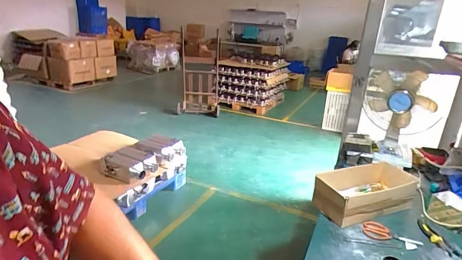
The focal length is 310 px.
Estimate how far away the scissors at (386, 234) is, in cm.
118.5
